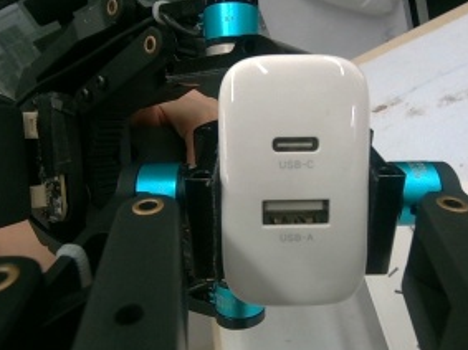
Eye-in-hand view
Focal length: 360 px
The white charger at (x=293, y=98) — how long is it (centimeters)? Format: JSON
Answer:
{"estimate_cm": 5.9}
